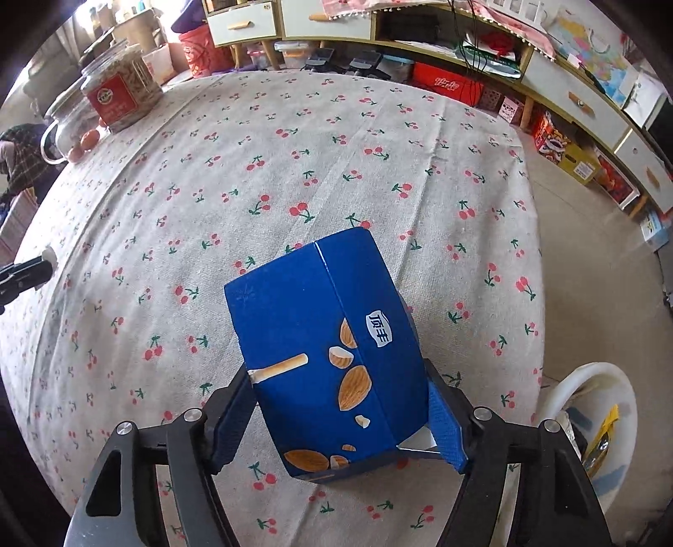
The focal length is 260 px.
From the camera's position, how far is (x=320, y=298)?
9.7 centimetres

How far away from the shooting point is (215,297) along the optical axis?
0.139 metres

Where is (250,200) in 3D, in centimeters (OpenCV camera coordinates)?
(-6.0, -6.5, 16.2)

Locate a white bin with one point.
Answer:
(610,375)

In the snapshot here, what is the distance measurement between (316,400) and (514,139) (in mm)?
310

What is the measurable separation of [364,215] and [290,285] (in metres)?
0.078

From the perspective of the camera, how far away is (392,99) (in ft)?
0.654

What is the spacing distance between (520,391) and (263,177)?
0.727 ft

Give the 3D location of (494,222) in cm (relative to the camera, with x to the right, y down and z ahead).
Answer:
(11.3, -5.3, 15.7)

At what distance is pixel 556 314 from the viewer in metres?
0.451

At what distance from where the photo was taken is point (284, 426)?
0.091 m

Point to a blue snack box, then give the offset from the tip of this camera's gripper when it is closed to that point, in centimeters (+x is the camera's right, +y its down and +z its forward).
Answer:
[311, 320], offset (-1.1, -2.7, -3.3)

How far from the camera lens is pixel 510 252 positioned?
0.150m

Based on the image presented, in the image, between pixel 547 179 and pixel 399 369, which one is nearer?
pixel 399 369

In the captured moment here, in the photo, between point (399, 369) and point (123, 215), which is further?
point (123, 215)

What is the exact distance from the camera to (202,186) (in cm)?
17.0

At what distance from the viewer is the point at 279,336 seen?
98 millimetres

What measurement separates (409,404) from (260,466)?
82mm

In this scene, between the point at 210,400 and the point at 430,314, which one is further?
the point at 430,314
